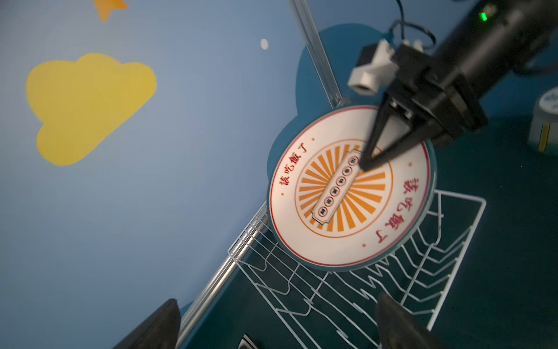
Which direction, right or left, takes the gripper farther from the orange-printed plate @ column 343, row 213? left
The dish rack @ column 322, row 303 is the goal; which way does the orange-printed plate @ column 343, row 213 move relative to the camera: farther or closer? farther
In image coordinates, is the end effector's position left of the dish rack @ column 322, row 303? yes
